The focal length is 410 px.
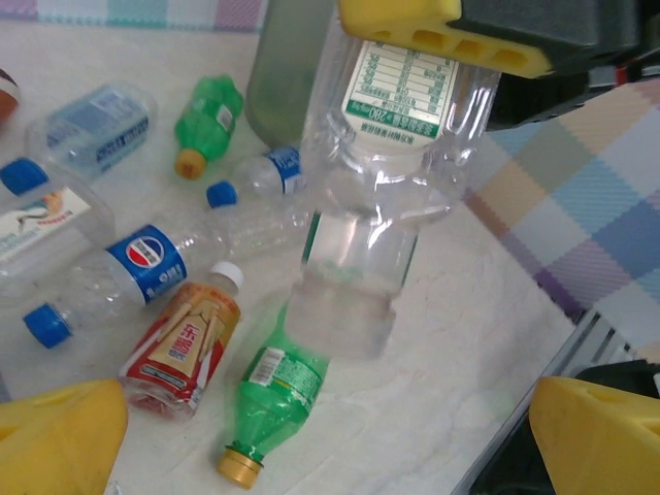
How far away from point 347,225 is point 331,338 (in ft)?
0.137

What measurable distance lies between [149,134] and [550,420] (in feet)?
1.525

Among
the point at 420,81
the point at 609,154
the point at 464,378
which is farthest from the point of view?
the point at 609,154

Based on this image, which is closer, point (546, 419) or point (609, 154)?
point (546, 419)

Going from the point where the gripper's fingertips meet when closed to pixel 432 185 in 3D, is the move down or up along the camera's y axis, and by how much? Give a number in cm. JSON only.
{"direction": "up", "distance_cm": 5.7}

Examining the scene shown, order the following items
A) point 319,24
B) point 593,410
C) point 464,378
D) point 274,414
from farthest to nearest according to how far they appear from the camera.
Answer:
point 464,378, point 319,24, point 274,414, point 593,410

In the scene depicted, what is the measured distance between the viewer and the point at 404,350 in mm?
440

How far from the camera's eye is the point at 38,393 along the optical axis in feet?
0.931

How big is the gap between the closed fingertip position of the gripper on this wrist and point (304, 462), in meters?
0.276

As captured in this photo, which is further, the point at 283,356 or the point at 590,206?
the point at 590,206

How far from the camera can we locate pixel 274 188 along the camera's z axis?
0.442 m

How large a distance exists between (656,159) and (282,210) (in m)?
0.514

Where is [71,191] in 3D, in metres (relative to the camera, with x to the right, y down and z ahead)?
(-0.199, -0.045, 0.317)

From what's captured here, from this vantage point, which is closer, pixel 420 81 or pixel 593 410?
pixel 593 410

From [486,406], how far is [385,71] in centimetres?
42.1

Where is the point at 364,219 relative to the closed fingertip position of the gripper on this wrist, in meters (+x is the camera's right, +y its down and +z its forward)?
(0.013, -0.045, 0.046)

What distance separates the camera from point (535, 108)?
162mm

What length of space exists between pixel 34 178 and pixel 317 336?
32.0 cm

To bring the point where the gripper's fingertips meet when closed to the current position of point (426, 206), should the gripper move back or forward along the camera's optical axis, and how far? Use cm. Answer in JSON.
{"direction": "forward", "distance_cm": 4.5}

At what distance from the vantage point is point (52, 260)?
0.297 metres

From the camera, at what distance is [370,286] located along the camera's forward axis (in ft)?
0.467

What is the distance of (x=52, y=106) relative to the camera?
1.433 feet

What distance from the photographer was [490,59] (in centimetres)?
11.6

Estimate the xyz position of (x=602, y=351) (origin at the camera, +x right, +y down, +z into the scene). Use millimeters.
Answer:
(411, 151, 591)

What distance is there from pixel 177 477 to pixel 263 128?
1.352ft

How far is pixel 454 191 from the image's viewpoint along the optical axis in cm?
13.8

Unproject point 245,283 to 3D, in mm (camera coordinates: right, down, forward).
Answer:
(-79, 34, 408)
